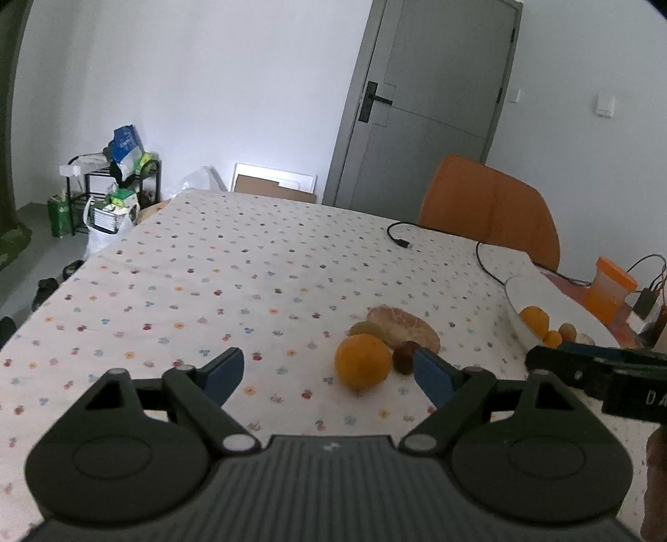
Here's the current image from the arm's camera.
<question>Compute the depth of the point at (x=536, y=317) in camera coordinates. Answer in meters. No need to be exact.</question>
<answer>Around 0.28 m.</answer>
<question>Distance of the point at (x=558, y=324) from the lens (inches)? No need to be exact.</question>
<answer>Around 13 in.</answer>
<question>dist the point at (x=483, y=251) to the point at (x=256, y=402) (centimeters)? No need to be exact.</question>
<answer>Around 48 cm.</answer>
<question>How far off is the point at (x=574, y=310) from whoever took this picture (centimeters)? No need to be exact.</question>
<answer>Around 34 cm.</answer>
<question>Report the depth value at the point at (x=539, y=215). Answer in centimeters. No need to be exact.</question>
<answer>Around 72 cm.</answer>
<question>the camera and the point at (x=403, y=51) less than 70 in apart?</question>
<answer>Yes.</answer>
